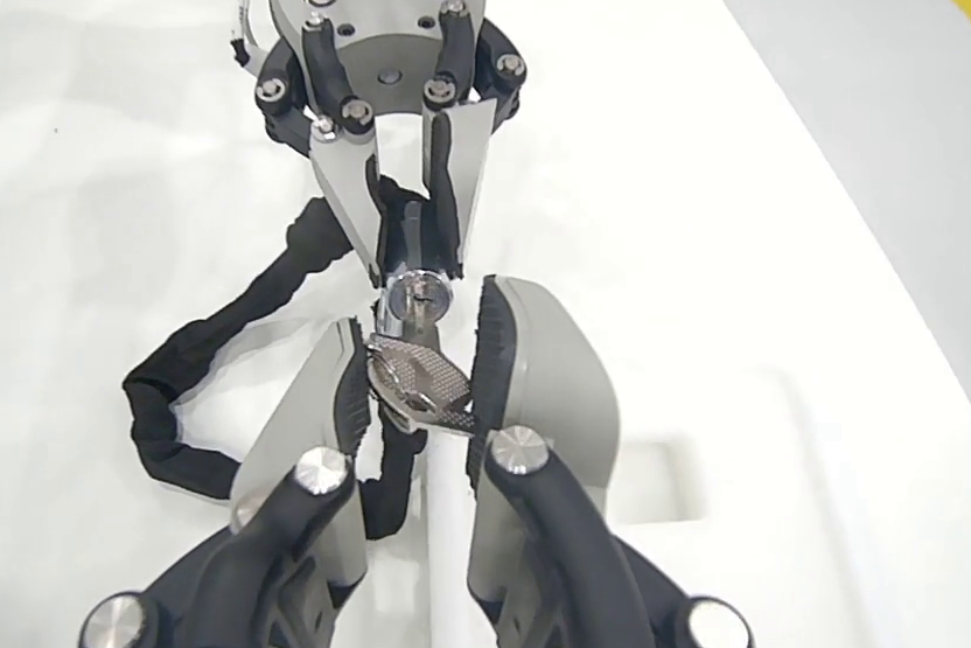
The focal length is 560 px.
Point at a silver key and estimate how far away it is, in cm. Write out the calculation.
Pixel: (417, 391)
Edge pixels: (409, 425), (430, 348)
Size in the image = sqrt((430 - 409)^2 + (425 - 348)^2) = 80 px
True size ≈ 2.0 cm
Depth = focal length * true size / size in the image = 560 * 2.0 / 80 = 14.0 cm
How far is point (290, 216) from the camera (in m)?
0.36
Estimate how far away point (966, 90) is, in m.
1.36
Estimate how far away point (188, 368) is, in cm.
31.0
